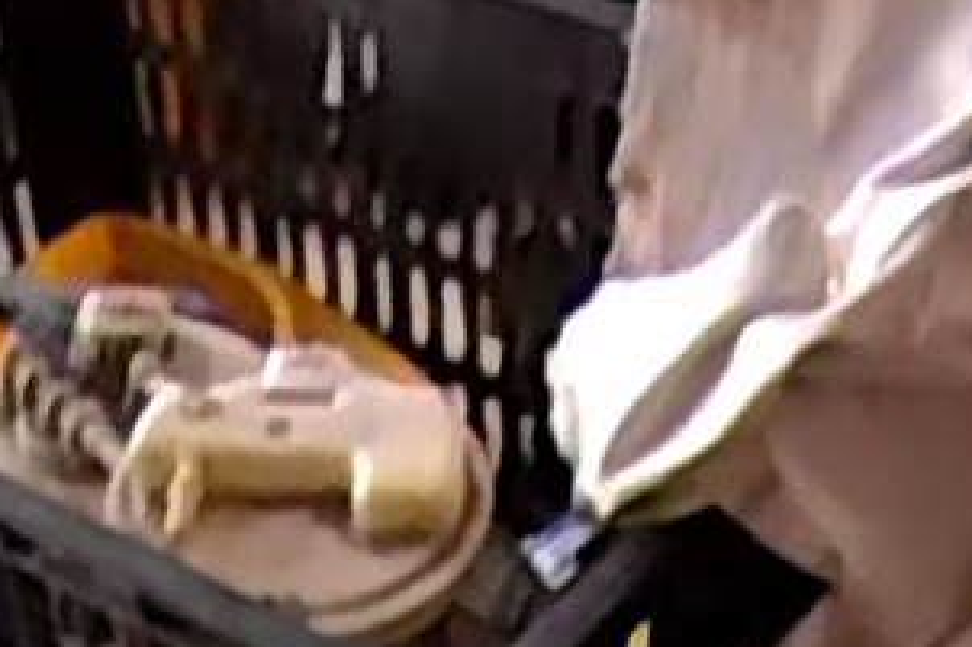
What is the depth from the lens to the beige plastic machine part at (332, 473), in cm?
77.4
